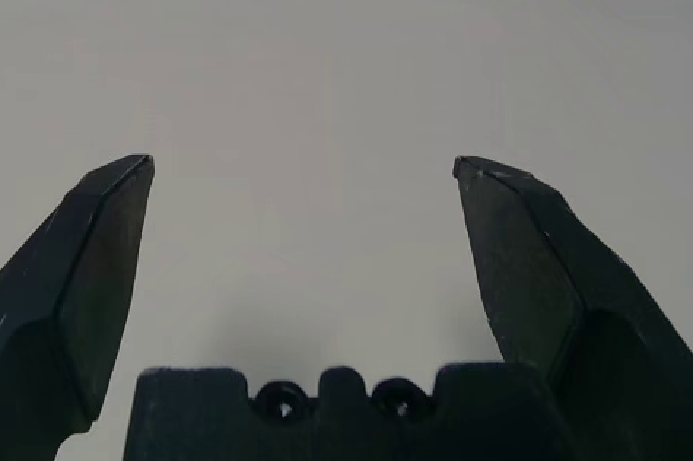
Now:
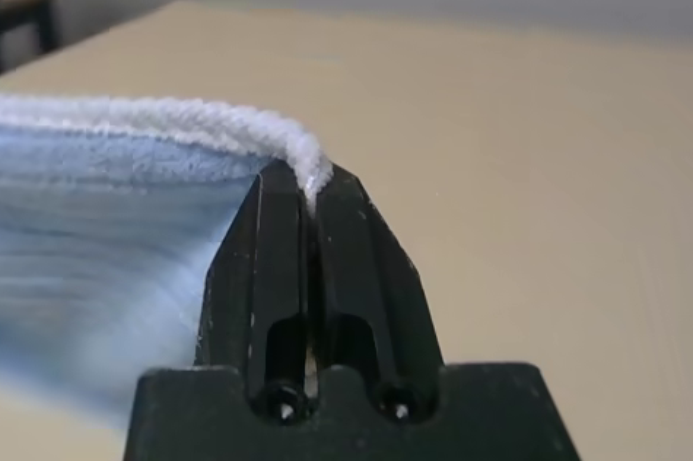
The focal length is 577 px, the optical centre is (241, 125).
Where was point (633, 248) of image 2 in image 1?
out of view
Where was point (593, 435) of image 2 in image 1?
[578, 69]
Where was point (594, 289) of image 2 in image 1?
out of view
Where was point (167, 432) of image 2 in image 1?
on the gripper
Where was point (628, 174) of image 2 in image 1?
out of view
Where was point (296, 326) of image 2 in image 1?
on the gripper
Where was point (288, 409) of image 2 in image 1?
on the gripper
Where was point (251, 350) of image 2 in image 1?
on the gripper
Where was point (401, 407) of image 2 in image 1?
on the gripper
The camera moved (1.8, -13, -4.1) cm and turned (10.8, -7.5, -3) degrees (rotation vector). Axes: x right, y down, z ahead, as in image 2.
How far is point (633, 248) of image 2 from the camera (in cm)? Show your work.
Same point in image 1: out of view, so can't triangulate
Depth by eye ≈ 43.2 cm
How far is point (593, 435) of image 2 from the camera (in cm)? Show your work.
Same point in image 1: (578, 69)
Lens distortion: small
Corrected for the turn = (578, 69) rotated by (-10.8, 7.5, 3) degrees = (689, 200)
Disparity in y = 200 - 435 = -235 px
Pixels from centre = 200 - 125 = 75 px
Depth = (focal length · move down - pixels from centre · move ahead) / disparity = (577 · (-13) - 75 · (-4.1)) / (-235) = (-7501 - (-307.5)) / (-235) = -7193.5 / (-235) = 30.6 cm
